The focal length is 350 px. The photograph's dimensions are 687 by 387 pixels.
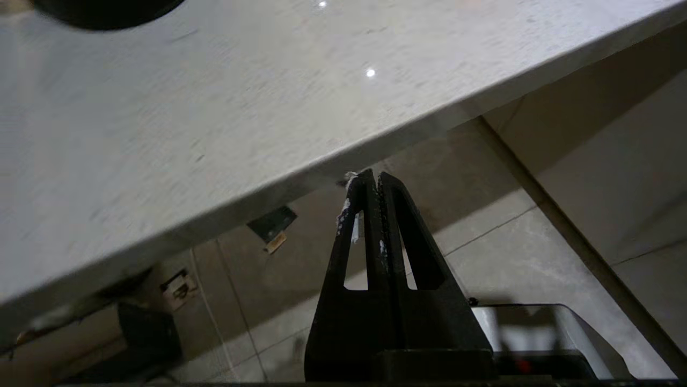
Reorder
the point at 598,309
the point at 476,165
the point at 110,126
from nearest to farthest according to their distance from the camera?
the point at 110,126, the point at 598,309, the point at 476,165

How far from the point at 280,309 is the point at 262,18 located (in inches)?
34.98

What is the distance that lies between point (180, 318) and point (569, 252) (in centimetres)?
117.4

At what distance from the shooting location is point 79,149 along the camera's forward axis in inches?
9.04

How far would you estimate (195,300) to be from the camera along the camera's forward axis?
106.1 centimetres

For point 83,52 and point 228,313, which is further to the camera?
point 228,313

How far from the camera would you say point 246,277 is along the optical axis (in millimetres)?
1083

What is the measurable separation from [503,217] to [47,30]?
1130 millimetres

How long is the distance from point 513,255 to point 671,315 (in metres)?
0.362

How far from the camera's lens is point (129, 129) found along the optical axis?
0.236 metres

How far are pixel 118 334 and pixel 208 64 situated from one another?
757 millimetres

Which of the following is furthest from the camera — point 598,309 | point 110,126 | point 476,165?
point 476,165

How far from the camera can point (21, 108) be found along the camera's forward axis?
0.242 meters

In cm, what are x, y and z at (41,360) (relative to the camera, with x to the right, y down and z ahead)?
(-65.5, 35.3, 75.6)

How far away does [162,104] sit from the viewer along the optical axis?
0.245 metres

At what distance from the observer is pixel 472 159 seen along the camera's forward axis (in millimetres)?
1218

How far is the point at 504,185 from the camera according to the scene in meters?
1.156

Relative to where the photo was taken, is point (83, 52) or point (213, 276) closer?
point (83, 52)

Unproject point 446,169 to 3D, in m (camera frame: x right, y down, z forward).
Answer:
(0.356, -0.097, 1.209)

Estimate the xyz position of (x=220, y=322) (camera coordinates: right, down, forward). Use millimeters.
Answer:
(-357, 365, 1020)

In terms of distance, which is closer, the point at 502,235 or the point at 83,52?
the point at 83,52

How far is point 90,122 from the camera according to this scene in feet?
0.780

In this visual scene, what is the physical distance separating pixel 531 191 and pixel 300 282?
0.799 meters
